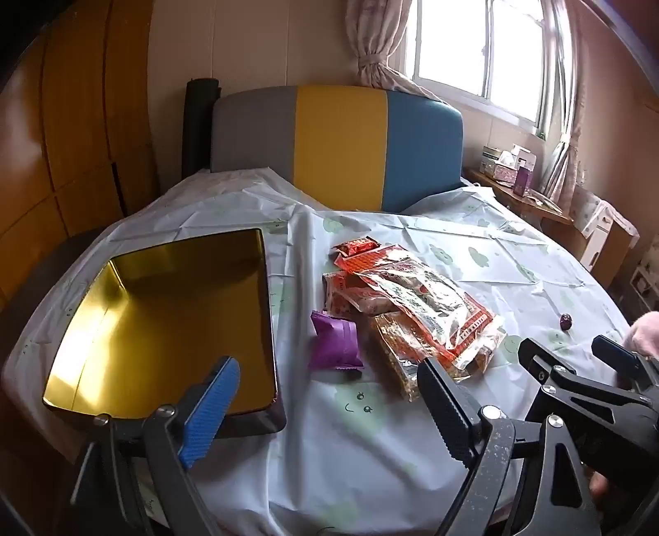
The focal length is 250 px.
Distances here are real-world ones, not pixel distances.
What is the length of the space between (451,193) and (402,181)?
0.218 m

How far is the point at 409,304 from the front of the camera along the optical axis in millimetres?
263

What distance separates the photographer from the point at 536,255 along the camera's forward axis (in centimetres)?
48.7

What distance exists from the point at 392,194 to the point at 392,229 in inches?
23.78

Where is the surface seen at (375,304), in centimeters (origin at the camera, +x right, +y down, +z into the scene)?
(5.2, 1.9, 27.7)

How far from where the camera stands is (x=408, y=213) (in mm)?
1002

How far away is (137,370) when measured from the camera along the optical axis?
0.710 ft

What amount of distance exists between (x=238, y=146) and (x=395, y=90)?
0.725m

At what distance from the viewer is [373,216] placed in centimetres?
52.7

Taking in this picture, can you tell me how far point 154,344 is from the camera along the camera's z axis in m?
0.247

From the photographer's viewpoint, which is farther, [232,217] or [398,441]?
[232,217]

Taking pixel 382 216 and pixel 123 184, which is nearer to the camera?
pixel 382 216

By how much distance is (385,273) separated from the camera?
311mm

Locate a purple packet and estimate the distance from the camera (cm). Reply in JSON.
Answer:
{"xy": [336, 344], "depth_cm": 23.2}

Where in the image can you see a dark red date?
[565,320]

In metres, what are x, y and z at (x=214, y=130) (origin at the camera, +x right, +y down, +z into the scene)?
(-0.494, -0.684, 0.864)

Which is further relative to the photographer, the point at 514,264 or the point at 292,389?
the point at 514,264

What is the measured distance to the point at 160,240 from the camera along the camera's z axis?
0.431 metres

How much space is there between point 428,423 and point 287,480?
134mm

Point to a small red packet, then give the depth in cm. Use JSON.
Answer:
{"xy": [356, 246], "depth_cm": 39.7}
